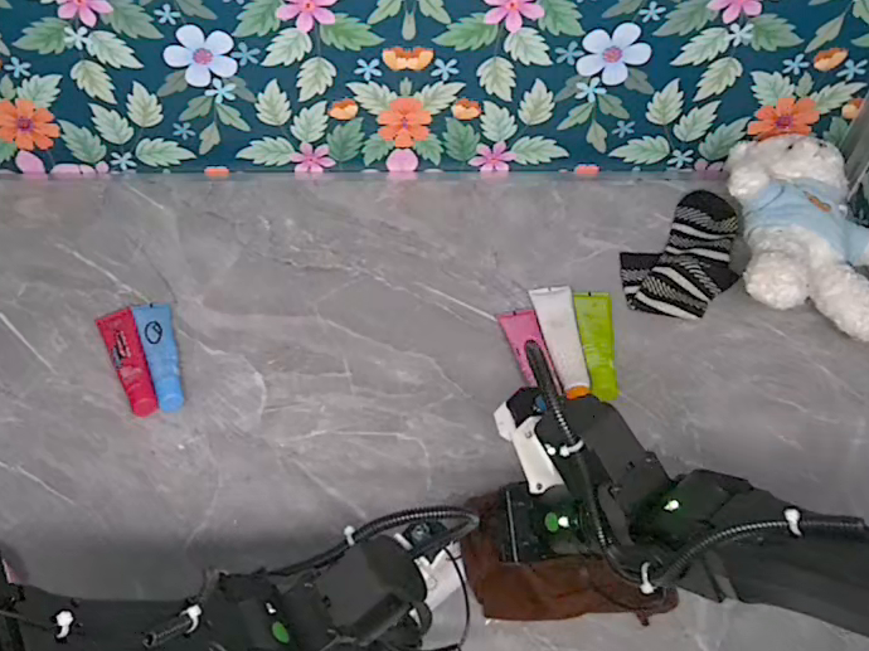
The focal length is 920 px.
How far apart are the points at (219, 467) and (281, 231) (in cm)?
33.1
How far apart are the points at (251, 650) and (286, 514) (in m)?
0.35
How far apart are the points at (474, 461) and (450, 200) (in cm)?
37.9
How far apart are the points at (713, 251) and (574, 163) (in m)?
0.23
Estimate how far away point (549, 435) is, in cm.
69.4
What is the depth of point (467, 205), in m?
1.21
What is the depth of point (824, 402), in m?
1.01
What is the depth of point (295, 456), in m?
0.97
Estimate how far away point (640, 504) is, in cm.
67.9
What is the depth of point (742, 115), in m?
1.18
